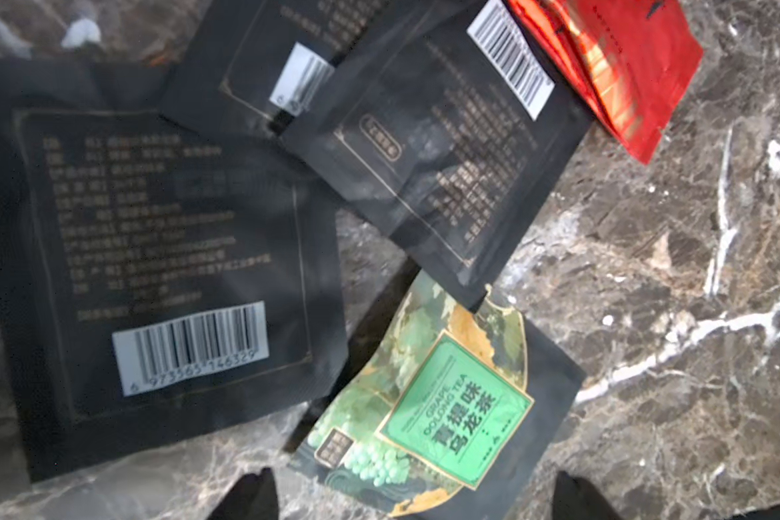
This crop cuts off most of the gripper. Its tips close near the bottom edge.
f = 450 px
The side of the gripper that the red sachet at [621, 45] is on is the right.
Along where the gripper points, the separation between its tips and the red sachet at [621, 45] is 9.4 centimeters.
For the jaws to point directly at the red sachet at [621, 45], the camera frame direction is up.
